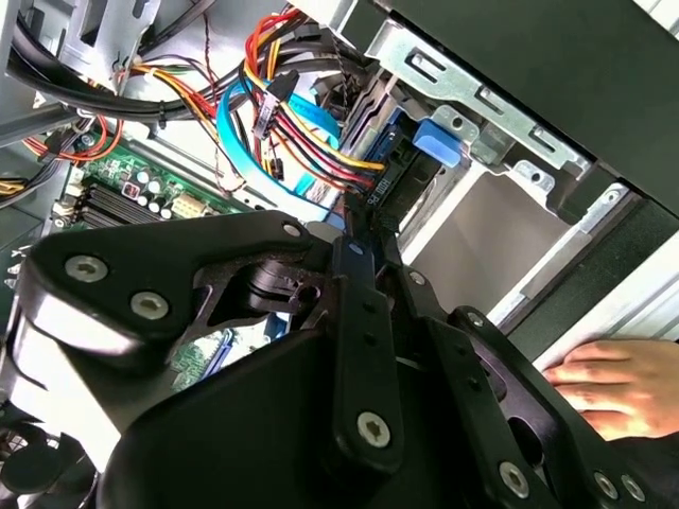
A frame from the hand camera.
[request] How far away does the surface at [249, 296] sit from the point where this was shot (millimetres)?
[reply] 110 mm
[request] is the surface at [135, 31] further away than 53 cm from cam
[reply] no
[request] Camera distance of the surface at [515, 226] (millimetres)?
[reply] 215 mm
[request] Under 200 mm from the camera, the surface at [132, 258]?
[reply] yes
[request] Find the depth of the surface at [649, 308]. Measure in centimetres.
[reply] 37.3 cm
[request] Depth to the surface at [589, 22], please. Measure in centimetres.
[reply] 11.6 cm
